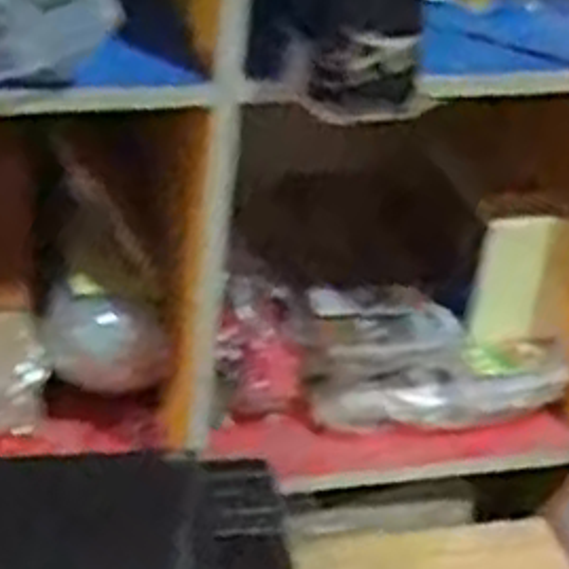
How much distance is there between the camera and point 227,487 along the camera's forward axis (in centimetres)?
76.0

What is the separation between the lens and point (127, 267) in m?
0.828

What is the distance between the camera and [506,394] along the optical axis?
3.045 ft

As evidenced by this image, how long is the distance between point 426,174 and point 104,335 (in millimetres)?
303

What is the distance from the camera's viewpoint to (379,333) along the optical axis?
2.989 ft

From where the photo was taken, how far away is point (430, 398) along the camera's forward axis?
3.068ft

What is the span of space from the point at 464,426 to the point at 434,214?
0.617 ft

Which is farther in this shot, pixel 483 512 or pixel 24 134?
pixel 483 512

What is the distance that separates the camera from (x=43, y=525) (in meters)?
0.744

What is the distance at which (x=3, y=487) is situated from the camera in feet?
2.455

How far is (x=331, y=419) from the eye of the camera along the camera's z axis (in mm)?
912

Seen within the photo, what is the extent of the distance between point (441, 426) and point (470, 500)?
0.189 feet

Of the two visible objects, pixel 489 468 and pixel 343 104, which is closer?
pixel 343 104

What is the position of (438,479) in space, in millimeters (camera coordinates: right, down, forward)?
(110, 139, 921)

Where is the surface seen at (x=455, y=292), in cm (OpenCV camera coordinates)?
(14.5, 0.7, 109.6)

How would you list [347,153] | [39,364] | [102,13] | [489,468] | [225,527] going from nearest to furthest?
1. [102,13]
2. [225,527]
3. [39,364]
4. [489,468]
5. [347,153]

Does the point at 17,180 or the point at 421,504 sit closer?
the point at 17,180

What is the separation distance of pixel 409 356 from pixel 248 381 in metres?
0.114

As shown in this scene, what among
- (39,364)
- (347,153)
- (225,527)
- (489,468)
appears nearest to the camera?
(225,527)

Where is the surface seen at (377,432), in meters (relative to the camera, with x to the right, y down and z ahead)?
(0.066, 0.106, 0.916)

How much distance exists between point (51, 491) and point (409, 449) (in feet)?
0.924

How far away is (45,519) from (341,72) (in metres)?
0.315

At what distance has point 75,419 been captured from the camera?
0.911m
